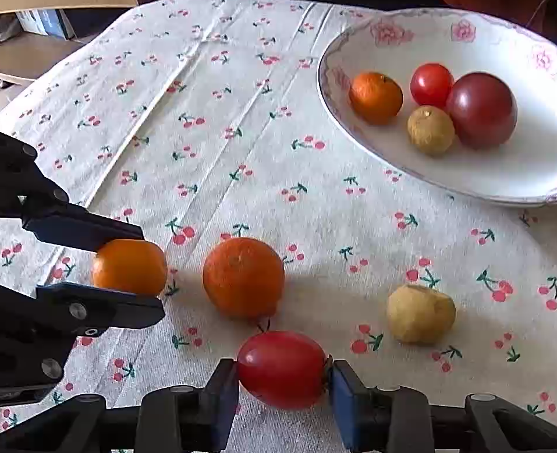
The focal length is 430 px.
Depth check: which is nearer the camera, pixel (369, 363) or pixel (421, 112)?
A. pixel (421, 112)
B. pixel (369, 363)
Answer: B
Which is nearer to the camera, would you say: pixel (478, 347) or pixel (173, 393)?
A. pixel (173, 393)
B. pixel (478, 347)
Answer: A
How far does the camera sit from pixel (540, 117)?
A. 48.3 centimetres
B. 22.5 centimetres
Answer: B
Work out how far pixel (337, 42) is from the camera's viewpoint.
A. 15.9 centimetres
B. 24.6 centimetres
Answer: B
